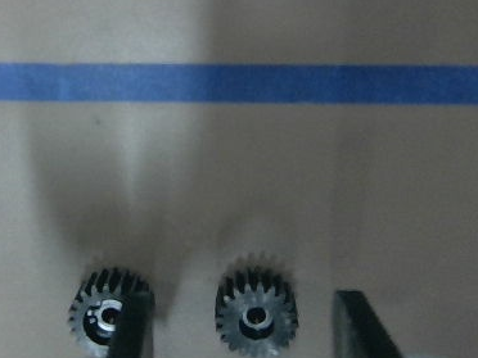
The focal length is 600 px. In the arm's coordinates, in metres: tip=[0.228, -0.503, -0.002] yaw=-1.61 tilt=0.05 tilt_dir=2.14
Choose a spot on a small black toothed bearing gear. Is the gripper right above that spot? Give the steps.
Small black toothed bearing gear: at (257, 315)
Spot straight below the gripper: (242, 324)
Offset right in the image ≈ 0.004 m
Offset up in the image ≈ 0.003 m
Image right, in the arm's axes = (cos(yaw), sin(yaw)) = (cos(-1.61), sin(-1.61)) = (-0.039, -0.999)
Image up, in the arm's axes = (-sin(yaw), cos(yaw)) = (0.999, -0.039)
Move = offset right × image right + offset up × image up = 0.004 × (-0.039, -0.999) + 0.003 × (0.999, -0.039) = (0.003, -0.004) m
Target = tip + move = (0.228, -0.503) + (0.003, -0.004) = (0.231, -0.507) m
Length of the move = √(0.003² + (-0.004)²) = 0.005 m
Lined up (within 0.02 m)? 0.005 < 0.02, so yes
